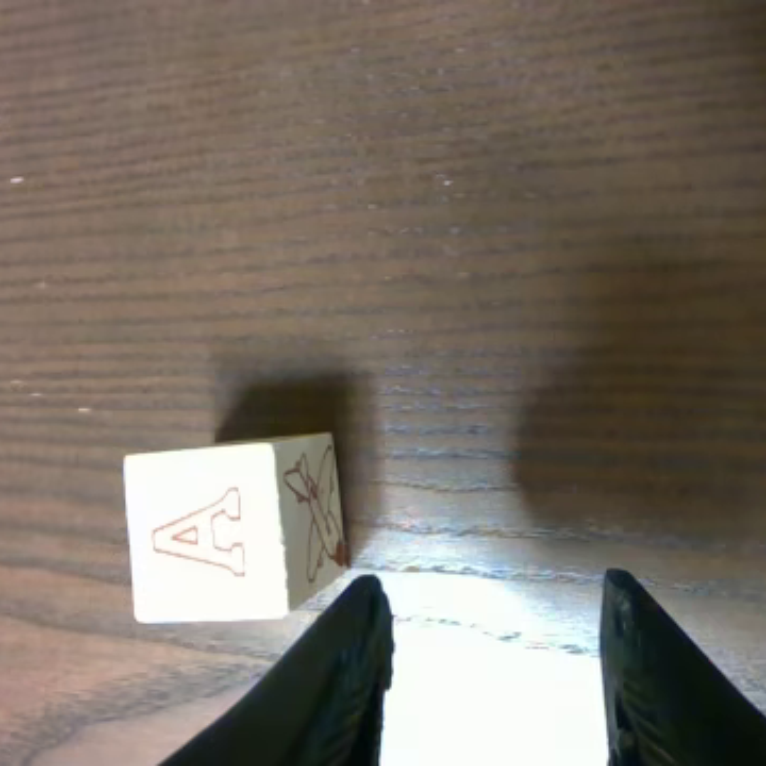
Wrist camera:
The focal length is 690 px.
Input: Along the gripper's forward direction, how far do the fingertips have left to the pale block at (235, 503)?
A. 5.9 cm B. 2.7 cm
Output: B
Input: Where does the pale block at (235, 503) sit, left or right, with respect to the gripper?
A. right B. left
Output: B
